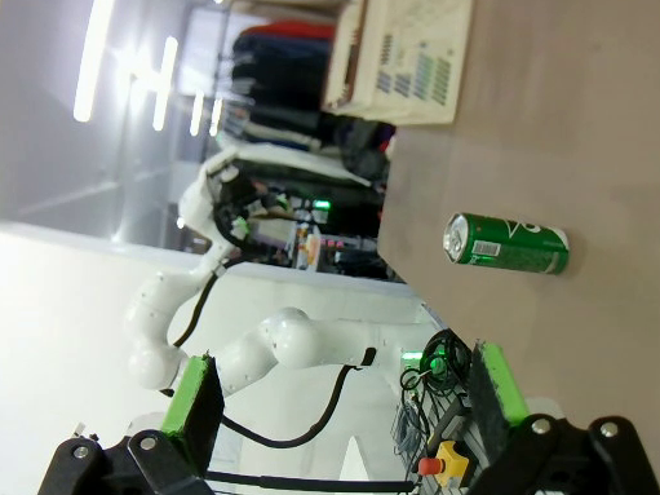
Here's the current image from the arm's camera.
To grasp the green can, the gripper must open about 4.8 centimetres.
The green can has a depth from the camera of 43.1 centimetres.
